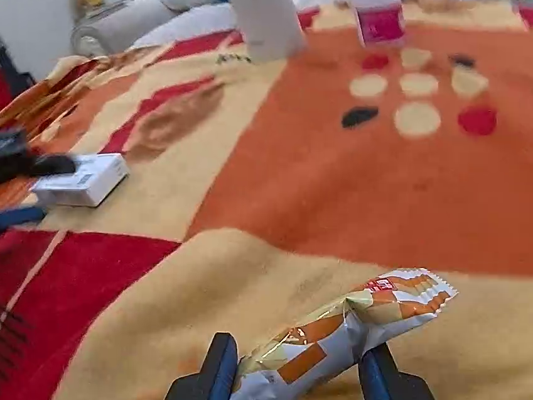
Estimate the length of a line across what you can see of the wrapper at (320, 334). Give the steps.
True size ≈ 1.8 cm
Opposite edges: (308, 315), (343, 370)
Size in the image = √((343 - 308)² + (370 - 315)²) = 65 px
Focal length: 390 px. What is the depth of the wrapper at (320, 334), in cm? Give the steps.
Depth = focal length × true size / size in the image = 390 × 1.8 / 65 = 10.8 cm
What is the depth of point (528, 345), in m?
0.11
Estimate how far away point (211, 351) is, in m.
0.10
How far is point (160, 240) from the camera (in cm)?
21.9
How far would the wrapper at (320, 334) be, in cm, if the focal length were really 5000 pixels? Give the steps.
Depth = focal length × true size / size in the image = 5000 × 1.8 / 65 = 138.5 cm
